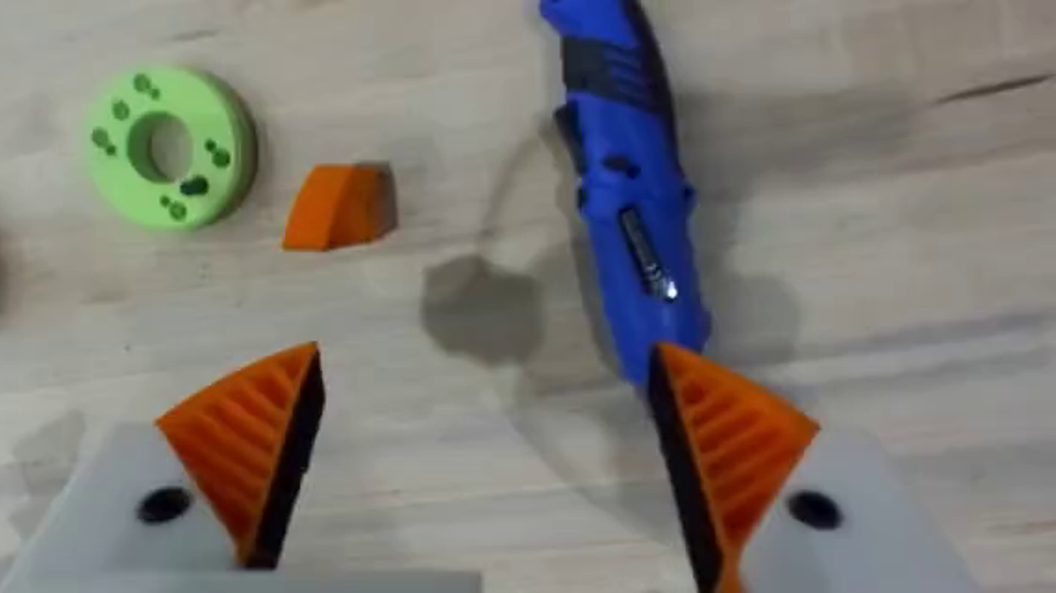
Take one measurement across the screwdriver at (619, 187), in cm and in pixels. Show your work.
Actual size ≈ 4.8 cm
Endpoints: (579, 197), (682, 173)
Apparent size = √((682 - 579)² + (197 - 173)²) = 106 px
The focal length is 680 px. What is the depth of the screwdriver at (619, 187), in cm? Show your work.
Distance from the camera = focal length × actual size / apparent size = 680 × 4.8 / 106 = 30.8 cm
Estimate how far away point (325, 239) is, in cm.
28.7
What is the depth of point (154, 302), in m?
0.40
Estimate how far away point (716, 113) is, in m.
0.34
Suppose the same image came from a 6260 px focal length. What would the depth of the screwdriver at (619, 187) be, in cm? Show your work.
Distance from the camera = focal length × actual size / apparent size = 6260 × 4.8 / 106 = 283.5 cm
